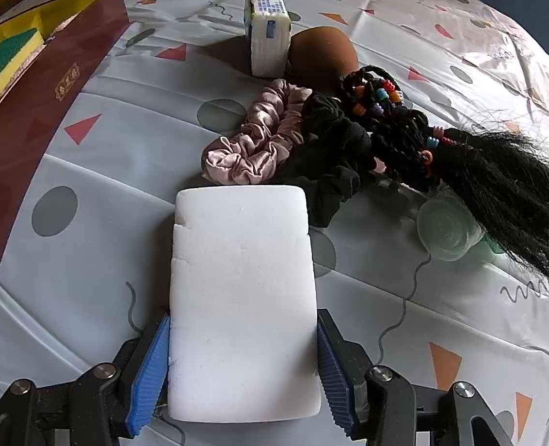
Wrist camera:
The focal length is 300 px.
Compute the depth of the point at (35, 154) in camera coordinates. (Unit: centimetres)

13.6 cm.

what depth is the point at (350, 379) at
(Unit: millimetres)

73 mm.

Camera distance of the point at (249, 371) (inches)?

3.8 in.

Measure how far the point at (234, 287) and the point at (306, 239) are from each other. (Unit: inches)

1.4 in.

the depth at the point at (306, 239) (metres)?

0.121 m.

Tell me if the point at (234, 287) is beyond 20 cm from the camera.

Nope.

